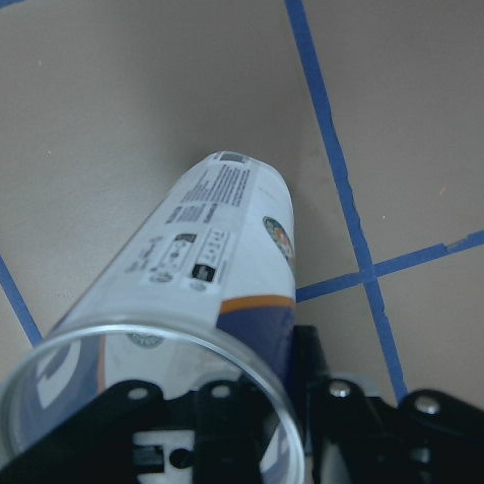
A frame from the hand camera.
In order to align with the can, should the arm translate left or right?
left
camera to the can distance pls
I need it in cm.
14.0cm
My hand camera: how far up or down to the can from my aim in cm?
2.1cm up
